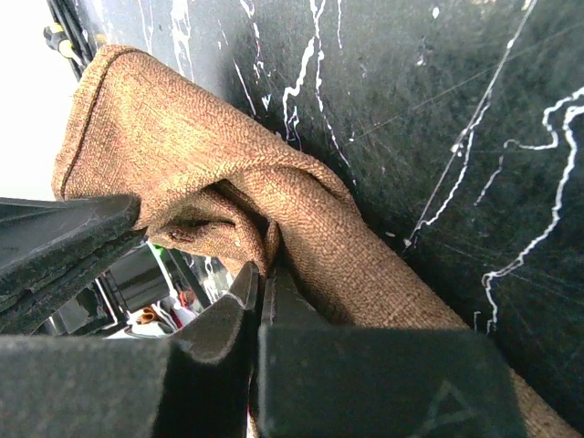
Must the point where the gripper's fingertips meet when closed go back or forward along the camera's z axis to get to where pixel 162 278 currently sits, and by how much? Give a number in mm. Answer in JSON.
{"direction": "forward", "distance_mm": 258}

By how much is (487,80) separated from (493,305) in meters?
0.04

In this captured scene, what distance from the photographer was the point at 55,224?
0.379 ft

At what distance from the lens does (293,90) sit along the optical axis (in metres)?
0.11

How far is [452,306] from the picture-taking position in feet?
0.29

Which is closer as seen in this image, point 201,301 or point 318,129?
point 318,129

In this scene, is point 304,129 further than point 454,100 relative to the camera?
Yes

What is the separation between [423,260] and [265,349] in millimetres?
66

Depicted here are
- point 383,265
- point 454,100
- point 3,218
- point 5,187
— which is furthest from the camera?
point 5,187

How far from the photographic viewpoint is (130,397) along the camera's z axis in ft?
0.10

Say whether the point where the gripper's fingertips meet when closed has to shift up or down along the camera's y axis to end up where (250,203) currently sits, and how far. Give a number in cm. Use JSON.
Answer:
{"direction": "up", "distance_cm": 2.4}

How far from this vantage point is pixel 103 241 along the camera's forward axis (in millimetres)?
114

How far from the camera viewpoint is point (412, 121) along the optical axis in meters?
0.08

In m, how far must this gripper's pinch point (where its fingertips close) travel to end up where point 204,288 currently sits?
0.23

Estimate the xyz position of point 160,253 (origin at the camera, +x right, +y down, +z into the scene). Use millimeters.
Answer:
(-135, 35, 403)

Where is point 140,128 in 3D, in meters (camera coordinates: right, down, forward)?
(-0.047, -0.028, 0.123)

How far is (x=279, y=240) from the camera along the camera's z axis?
0.12m

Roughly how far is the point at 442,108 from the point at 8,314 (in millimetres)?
115

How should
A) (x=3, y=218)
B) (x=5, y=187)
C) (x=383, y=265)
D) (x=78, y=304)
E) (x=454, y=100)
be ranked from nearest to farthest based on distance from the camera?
1. (x=454, y=100)
2. (x=383, y=265)
3. (x=3, y=218)
4. (x=78, y=304)
5. (x=5, y=187)

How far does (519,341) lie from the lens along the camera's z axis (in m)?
0.08

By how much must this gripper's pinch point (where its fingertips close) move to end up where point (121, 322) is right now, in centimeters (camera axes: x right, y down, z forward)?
(-15.6, 8.2, 23.2)

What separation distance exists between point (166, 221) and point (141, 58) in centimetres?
5.3

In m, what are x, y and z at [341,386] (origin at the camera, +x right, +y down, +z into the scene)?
(0.004, 0.013, 0.030)

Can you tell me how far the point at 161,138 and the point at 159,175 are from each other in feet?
0.04

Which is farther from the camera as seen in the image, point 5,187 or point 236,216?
point 5,187

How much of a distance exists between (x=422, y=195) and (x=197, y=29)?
10.5 cm

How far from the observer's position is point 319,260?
3.90 inches
